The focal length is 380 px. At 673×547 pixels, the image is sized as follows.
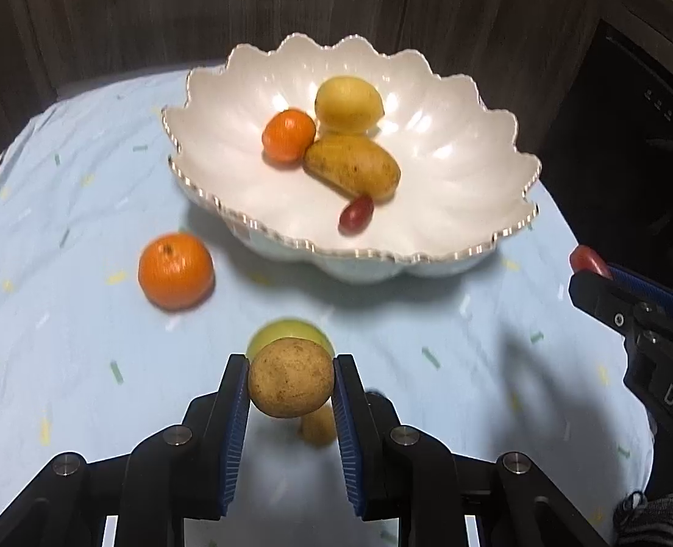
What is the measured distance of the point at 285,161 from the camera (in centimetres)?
28.9

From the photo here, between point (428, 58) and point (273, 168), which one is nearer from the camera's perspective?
point (273, 168)

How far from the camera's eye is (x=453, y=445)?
197 millimetres

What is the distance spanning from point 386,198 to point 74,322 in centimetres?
24.8

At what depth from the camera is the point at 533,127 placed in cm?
73.7

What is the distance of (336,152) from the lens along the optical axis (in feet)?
0.886

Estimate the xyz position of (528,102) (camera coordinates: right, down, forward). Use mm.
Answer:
(437, -370, 692)

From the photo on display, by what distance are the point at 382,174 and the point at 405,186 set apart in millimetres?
48

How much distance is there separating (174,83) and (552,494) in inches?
18.55

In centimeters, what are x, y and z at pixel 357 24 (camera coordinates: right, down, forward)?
(4.6, -39.7, 50.7)

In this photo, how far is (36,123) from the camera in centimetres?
29.8

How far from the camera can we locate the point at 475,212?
0.281 metres

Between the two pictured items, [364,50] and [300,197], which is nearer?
[300,197]

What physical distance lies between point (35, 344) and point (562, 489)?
35.9cm

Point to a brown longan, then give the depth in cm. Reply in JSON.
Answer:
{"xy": [290, 376], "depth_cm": 10.8}

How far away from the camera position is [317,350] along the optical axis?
116 mm

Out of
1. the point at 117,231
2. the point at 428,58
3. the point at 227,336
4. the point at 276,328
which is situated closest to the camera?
the point at 276,328

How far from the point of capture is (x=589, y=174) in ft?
2.077
